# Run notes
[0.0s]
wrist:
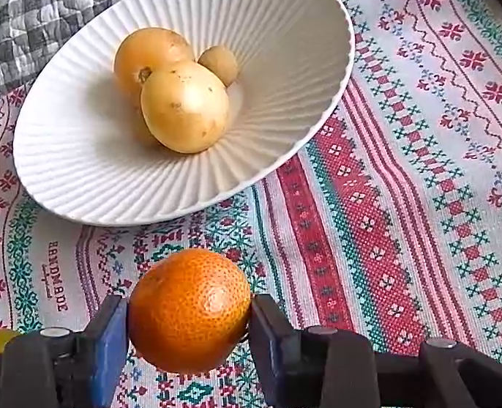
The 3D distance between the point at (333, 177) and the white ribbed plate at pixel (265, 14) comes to 4.8 inches.
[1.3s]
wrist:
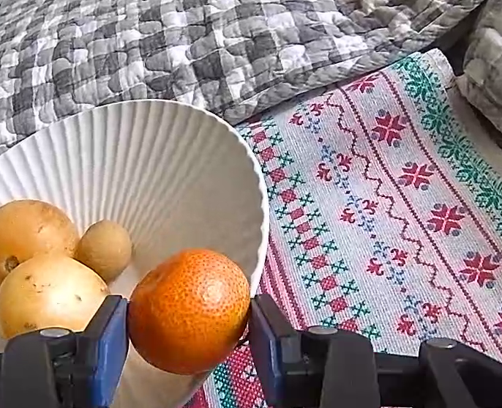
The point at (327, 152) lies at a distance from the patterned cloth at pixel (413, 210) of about 2.0 inches.
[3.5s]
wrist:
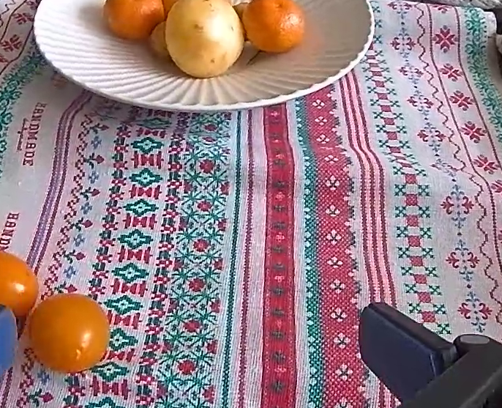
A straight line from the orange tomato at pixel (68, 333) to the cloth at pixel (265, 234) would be 4.2 inches long.
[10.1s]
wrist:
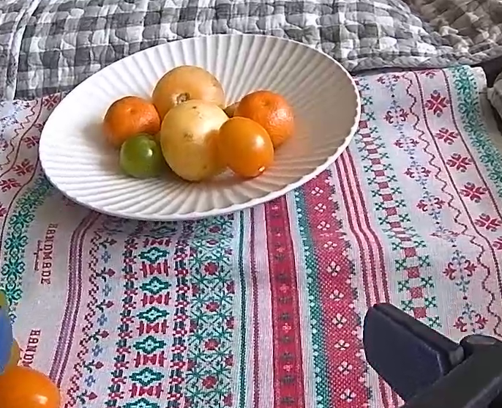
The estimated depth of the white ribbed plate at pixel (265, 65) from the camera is 15.9 inches.
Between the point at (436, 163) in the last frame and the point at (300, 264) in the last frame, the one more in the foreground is the point at (300, 264) in the last frame.
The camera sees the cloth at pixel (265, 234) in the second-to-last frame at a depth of 10.2 inches.
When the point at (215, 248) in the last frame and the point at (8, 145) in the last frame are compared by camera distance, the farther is the point at (8, 145) in the last frame.
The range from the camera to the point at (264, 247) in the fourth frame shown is 11.5 inches.
